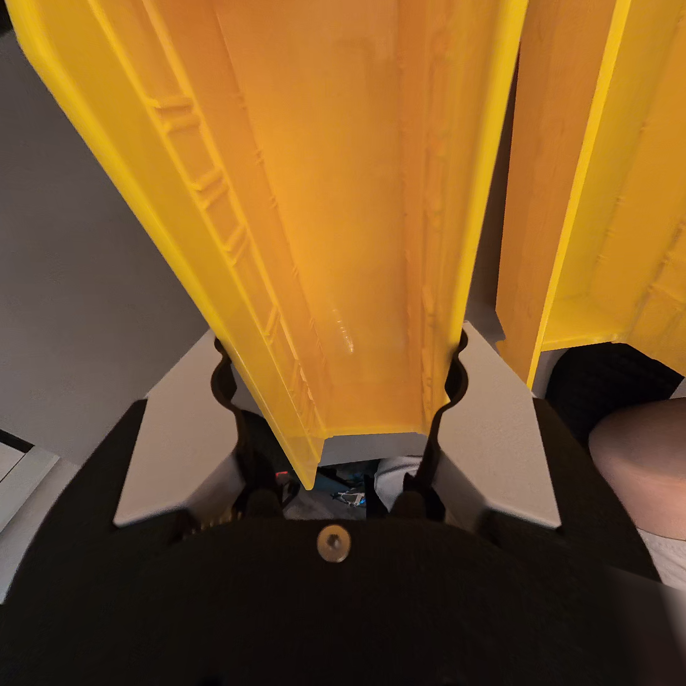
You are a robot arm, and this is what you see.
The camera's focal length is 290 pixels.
How distant is the point at (583, 56) from the point at (260, 527)?
A. 75 mm
B. 179 mm
C. 116 mm
B.

what is distance of the point at (260, 527) to the camera
A. 26 mm
B. 52 mm
B.

In this picture, how far from the camera is the point at (99, 70)?
A. 20 mm
B. 67 mm
C. 37 mm
B.

depth from camera for the point at (583, 56)
A. 48 mm
B. 226 mm
C. 22 mm
D. 105 mm
D.

Work out how far the point at (178, 304) is from the camera's viewpoint.
A. 151 mm
B. 295 mm
B.

Need the closer of the point at (249, 338) and the point at (85, 302) to the camera.
A. the point at (85, 302)
B. the point at (249, 338)
B.

What is the distance between the camera and the point at (279, 66)?
A. 131 mm
B. 41 mm
C. 73 mm
A.

